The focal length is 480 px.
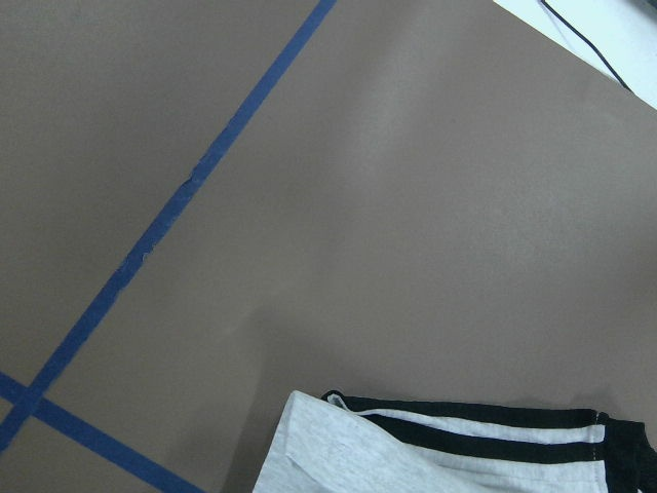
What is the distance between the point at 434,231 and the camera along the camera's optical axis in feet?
1.036

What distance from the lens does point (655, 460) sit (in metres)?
0.307

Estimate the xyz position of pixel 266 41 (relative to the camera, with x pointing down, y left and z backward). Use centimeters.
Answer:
(-14.1, 4.3, -32.5)

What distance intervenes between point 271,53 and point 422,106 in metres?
0.111

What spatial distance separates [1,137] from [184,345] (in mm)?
160

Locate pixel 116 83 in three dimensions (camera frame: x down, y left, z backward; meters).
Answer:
(-0.103, 0.132, -0.296)

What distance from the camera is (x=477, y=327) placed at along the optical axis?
0.999 ft

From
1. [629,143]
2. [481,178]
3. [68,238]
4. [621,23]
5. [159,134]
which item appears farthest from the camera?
[621,23]

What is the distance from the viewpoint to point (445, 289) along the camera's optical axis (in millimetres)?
307

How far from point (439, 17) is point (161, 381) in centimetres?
31.9

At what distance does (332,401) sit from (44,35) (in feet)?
0.929

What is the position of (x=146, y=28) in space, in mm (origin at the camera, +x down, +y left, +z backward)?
(-144, 119, -310)

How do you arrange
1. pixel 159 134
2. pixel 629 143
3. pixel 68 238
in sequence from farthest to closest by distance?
pixel 629 143 → pixel 159 134 → pixel 68 238

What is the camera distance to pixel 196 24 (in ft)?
1.043

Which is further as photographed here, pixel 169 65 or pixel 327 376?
pixel 169 65

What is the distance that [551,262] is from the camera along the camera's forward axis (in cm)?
32.8

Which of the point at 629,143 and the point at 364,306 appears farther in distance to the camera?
the point at 629,143

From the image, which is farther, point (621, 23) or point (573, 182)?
point (621, 23)

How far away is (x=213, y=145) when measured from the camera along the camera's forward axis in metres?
0.299

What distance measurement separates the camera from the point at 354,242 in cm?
30.2

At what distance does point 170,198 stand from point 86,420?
5.07 inches

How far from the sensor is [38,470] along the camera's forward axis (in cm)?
23.8

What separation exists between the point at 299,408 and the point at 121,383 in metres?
0.096
